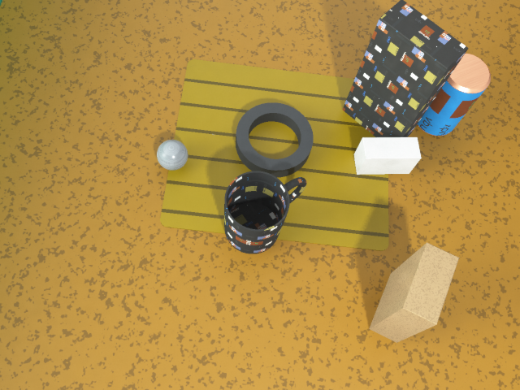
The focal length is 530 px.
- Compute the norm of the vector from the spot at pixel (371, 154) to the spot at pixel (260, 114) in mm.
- about 171 mm
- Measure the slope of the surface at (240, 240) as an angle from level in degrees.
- about 89 degrees
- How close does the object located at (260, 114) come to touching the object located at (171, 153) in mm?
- about 71 mm
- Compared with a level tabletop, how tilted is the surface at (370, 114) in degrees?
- about 90 degrees
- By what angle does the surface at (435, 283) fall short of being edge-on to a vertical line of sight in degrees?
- about 90 degrees
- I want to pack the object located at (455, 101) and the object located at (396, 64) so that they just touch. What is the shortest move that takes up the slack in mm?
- about 18 mm
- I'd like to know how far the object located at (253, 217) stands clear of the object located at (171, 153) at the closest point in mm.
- about 89 mm
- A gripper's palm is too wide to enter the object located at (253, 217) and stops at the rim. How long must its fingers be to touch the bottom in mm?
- about 92 mm
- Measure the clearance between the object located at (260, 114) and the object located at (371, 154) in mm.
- about 65 mm
